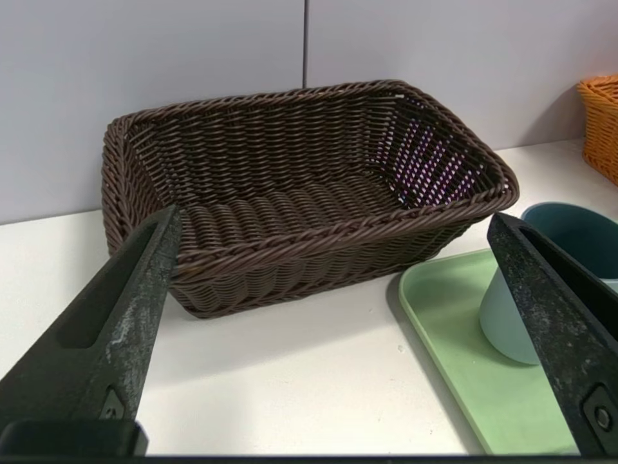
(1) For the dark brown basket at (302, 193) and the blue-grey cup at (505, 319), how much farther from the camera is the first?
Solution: About 14 cm.
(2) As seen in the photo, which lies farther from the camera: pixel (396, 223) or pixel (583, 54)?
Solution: Pixel (583, 54).
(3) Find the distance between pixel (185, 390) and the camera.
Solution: About 29 cm.
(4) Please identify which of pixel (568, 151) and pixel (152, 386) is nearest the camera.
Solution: Pixel (152, 386).
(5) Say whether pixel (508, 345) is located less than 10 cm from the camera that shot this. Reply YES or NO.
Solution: NO.
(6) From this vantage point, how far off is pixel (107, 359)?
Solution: About 7 cm.
